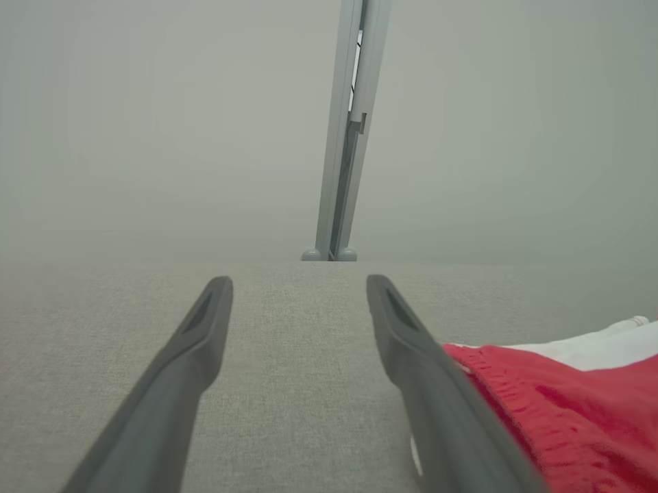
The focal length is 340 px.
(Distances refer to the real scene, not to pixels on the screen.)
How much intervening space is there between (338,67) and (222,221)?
332 millimetres

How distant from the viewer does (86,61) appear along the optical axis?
1.550 feet

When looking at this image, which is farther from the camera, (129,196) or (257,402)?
(129,196)

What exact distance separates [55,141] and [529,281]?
718 millimetres

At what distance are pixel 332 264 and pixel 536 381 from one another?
0.747 ft

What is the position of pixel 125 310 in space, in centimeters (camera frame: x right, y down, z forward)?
(-16.8, 5.3, 26.3)

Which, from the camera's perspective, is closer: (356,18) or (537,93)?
(356,18)

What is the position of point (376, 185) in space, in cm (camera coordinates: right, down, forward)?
(9.1, -11.7, 65.4)

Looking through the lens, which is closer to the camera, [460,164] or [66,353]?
[66,353]

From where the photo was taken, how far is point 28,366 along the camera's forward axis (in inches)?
7.80

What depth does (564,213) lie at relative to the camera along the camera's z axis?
73.5cm

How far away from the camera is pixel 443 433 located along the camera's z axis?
61 millimetres

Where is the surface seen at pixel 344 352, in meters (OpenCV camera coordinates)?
(0.012, 0.078, 0.244)

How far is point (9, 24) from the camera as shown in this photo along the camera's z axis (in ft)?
1.414

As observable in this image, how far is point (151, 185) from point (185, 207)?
6.7cm

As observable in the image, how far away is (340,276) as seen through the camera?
36.4cm

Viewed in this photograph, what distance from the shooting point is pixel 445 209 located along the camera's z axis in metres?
0.696

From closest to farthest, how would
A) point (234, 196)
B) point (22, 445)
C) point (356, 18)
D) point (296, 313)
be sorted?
1. point (22, 445)
2. point (296, 313)
3. point (356, 18)
4. point (234, 196)

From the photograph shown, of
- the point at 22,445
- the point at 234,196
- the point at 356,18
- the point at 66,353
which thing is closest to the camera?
the point at 22,445

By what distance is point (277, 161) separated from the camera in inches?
23.35

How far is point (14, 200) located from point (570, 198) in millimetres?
1063

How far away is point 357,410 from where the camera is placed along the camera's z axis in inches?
7.87

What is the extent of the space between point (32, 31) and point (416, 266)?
2.055 ft
